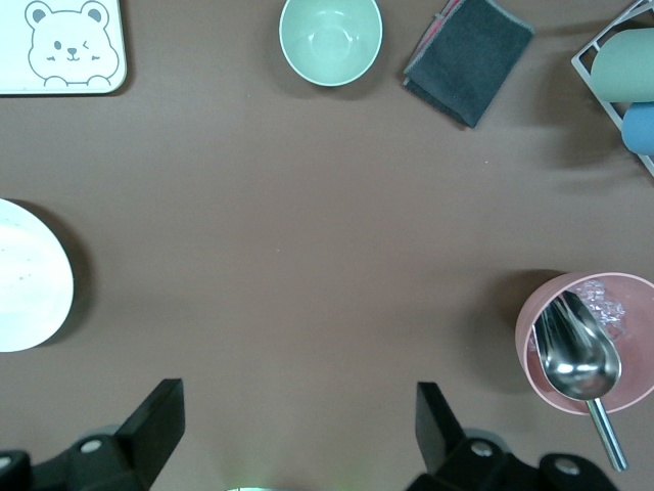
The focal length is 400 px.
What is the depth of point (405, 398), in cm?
61.8
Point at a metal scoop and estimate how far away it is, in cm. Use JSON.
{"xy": [579, 358], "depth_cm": 52.4}
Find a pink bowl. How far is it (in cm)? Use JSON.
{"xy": [629, 291], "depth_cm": 52.7}
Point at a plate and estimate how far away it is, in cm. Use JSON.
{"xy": [35, 266], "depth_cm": 56.3}
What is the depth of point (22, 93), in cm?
51.9
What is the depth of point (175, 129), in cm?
53.3
